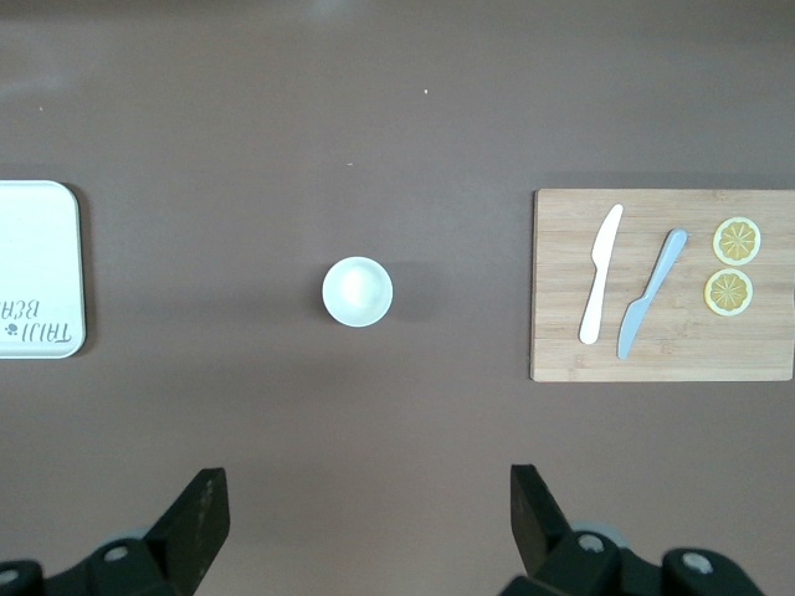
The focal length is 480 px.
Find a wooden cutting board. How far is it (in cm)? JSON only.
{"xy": [686, 342], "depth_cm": 59.6}
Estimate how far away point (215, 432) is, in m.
0.619
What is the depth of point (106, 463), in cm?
62.2
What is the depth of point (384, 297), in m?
0.551
